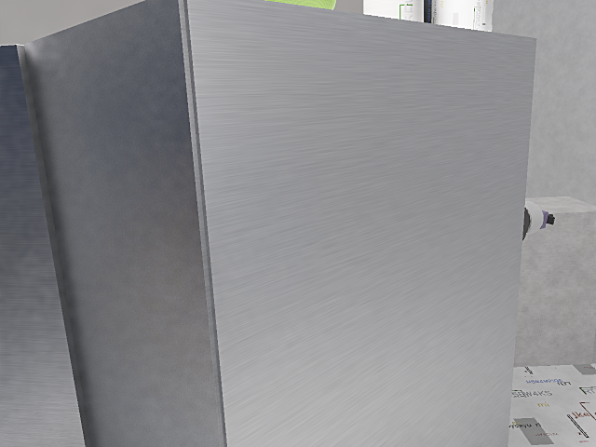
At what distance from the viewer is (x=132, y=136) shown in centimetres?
33.5

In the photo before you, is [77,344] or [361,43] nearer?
[361,43]

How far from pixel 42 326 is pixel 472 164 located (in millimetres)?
483

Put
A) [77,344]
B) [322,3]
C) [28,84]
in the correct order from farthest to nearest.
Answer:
[77,344]
[28,84]
[322,3]

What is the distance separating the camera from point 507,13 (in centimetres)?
335.6

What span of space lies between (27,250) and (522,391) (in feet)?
3.238

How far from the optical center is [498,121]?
1.807 ft

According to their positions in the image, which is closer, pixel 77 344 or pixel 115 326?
pixel 115 326

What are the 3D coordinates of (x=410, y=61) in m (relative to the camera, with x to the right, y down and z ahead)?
(0.095, -0.137, 0.417)

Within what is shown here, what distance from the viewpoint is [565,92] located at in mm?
3108

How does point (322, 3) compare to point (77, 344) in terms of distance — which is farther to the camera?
point (77, 344)

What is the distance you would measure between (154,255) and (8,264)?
0.809 feet

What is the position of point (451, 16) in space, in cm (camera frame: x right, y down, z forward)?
(16.9, -22.9, 54.3)

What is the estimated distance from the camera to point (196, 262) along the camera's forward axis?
1.009 feet

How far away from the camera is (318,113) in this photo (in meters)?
0.349

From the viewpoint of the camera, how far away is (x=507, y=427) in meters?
0.716

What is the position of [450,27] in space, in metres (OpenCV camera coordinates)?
(0.140, -0.181, 0.453)

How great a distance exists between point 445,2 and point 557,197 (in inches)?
89.32

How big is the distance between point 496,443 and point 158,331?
555 mm

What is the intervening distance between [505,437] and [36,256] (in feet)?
2.183

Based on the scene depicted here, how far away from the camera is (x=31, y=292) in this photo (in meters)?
0.505

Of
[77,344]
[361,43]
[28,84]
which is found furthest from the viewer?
[77,344]

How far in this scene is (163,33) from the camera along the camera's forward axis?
282 millimetres
